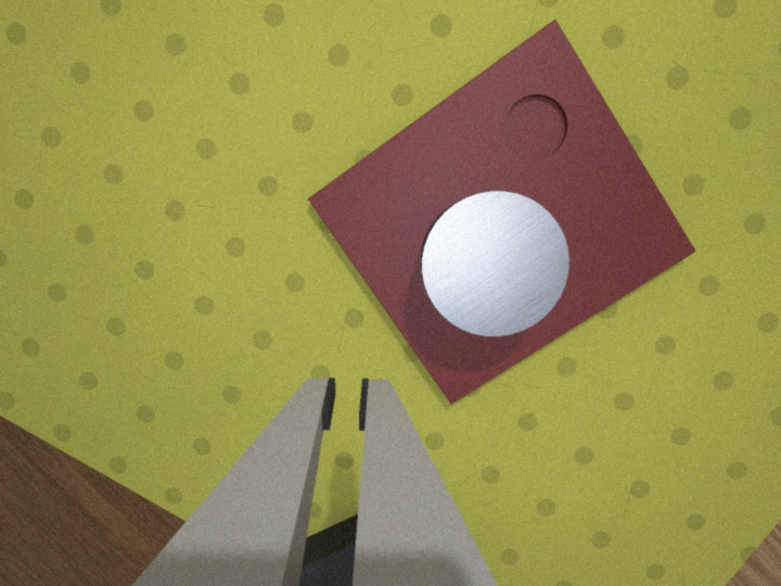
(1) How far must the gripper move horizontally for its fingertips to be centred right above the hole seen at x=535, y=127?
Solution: 4.2 inches.
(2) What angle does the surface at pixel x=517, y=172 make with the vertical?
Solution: 90 deg.
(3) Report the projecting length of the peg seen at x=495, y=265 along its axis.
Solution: 1.3 inches.
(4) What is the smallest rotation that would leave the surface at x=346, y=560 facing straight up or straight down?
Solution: 0 deg.
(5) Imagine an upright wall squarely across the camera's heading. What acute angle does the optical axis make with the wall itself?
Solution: 9 deg.
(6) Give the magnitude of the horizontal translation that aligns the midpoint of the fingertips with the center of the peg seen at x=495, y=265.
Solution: 2.2 inches.
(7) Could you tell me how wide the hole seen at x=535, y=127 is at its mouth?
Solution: 1.0 inches.
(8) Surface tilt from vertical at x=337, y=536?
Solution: 0 deg.
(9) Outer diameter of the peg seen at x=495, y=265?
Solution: 2.0 inches.
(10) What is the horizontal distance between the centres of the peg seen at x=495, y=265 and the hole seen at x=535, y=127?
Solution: 2.3 inches.
